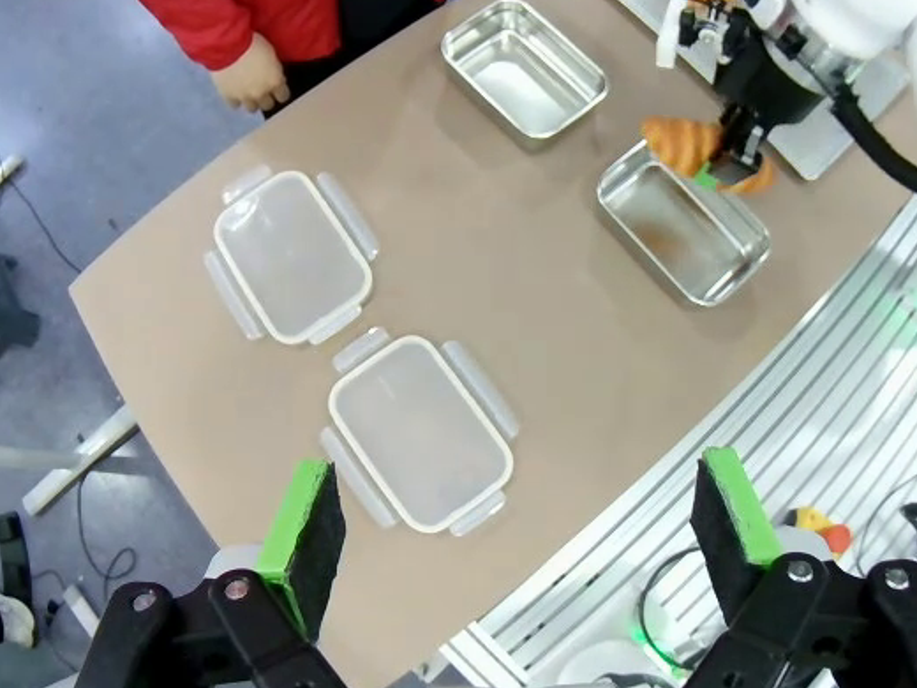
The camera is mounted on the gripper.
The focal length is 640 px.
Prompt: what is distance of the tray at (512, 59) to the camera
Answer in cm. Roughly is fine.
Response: 77 cm.

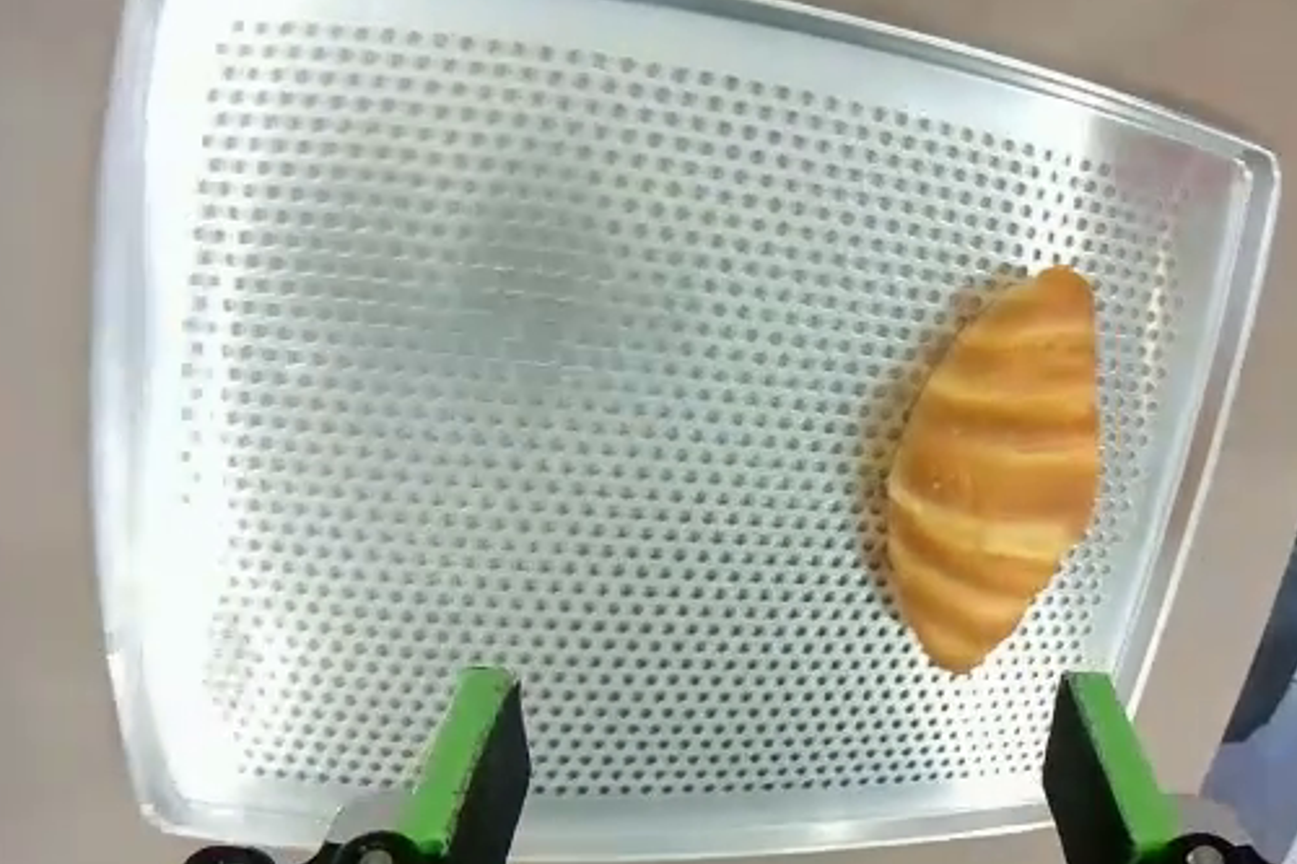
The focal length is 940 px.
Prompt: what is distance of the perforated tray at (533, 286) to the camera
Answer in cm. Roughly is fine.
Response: 28 cm.

